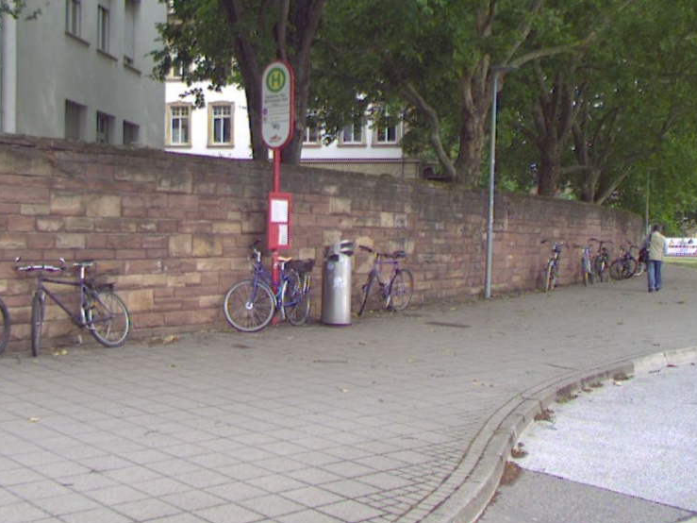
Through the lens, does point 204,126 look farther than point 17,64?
Yes

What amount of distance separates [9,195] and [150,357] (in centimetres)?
222

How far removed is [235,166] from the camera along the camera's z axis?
12.6 meters

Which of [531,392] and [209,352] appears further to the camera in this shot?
[209,352]

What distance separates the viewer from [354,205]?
1515cm

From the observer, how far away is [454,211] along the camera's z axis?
18373 millimetres

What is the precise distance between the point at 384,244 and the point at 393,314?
5.45ft

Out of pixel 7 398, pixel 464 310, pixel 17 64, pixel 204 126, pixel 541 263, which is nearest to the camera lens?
pixel 7 398

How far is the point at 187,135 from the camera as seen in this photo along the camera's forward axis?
6138cm

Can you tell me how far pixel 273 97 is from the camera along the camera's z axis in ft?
42.3

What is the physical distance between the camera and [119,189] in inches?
427

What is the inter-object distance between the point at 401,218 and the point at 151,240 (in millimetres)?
6169

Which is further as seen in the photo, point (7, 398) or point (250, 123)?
point (250, 123)

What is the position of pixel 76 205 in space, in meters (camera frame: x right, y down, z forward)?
(-3.07, -0.61, 10.29)

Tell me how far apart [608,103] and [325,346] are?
101 feet

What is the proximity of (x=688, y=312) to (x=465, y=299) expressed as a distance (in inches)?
152

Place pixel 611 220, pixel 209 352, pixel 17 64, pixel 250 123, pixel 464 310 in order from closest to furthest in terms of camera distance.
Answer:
1. pixel 209 352
2. pixel 250 123
3. pixel 464 310
4. pixel 17 64
5. pixel 611 220

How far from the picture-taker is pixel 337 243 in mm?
13328

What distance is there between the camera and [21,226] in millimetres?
9693

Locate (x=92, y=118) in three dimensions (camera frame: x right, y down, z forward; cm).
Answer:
(-644, -346, 2294)

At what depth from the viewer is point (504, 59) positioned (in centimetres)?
2131

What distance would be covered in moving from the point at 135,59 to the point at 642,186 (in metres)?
34.5

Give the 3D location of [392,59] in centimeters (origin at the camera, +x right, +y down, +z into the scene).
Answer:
(81, -375, 1827)
